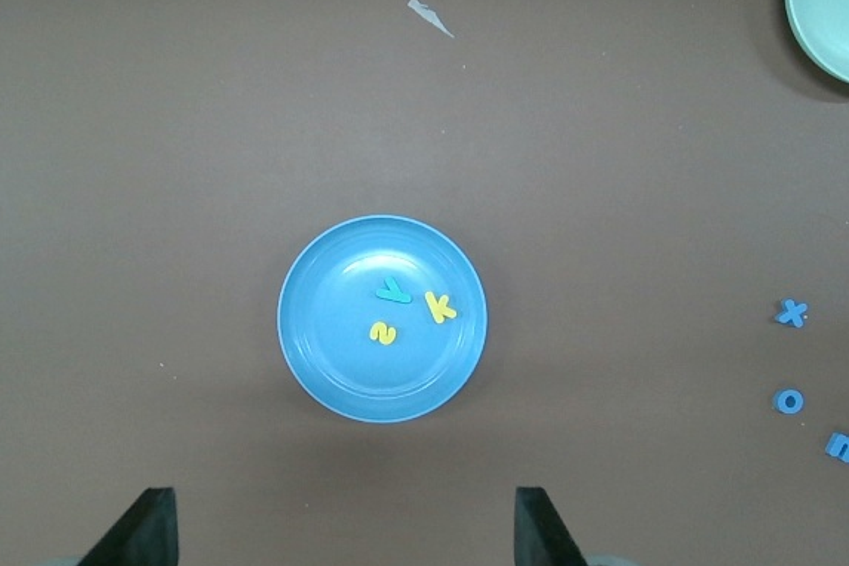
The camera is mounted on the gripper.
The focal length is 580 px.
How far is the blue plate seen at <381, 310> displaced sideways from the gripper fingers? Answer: Right by 0.007 m
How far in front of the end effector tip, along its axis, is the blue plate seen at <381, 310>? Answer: 0.395 m
